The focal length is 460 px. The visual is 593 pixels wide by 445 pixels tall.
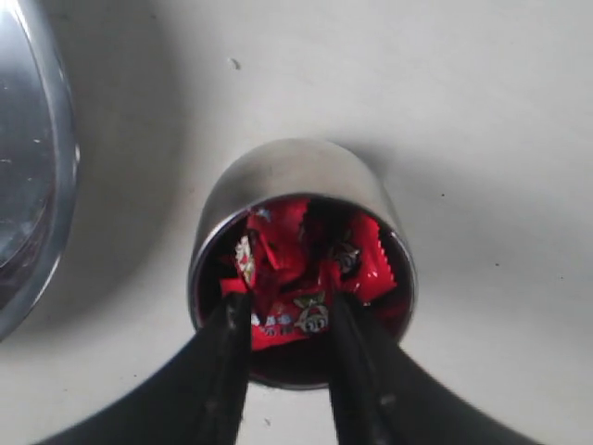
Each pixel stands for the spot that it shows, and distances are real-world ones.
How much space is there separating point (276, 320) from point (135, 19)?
12.6 centimetres

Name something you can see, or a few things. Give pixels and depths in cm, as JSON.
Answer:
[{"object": "sweet", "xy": [283, 320], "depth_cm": 14.1}]

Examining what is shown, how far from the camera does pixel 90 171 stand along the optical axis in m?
0.20

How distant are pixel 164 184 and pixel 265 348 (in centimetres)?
9.0

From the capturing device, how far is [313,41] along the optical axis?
0.18 metres

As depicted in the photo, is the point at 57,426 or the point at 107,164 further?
the point at 57,426

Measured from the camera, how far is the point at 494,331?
0.751 ft

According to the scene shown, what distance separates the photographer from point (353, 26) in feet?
0.59

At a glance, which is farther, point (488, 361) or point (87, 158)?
point (488, 361)

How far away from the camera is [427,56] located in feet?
0.60

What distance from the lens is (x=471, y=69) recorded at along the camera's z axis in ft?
0.61

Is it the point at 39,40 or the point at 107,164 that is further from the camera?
the point at 107,164

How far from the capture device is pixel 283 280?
0.448 ft

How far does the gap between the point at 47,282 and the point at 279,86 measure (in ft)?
0.39

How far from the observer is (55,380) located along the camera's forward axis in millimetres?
237

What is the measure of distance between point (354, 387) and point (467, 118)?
5.51 inches

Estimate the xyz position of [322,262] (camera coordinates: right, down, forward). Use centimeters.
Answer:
(0.9, 1.9, 14.3)

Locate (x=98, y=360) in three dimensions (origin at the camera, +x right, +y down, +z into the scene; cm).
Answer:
(-9.9, 7.9, 23.3)
